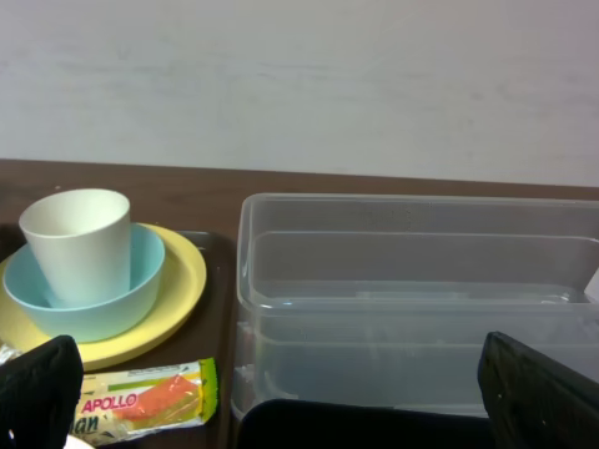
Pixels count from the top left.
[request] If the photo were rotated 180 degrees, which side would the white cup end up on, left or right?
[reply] Right
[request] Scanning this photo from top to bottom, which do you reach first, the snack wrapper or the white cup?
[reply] The white cup
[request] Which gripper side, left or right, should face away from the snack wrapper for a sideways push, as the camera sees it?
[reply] Right
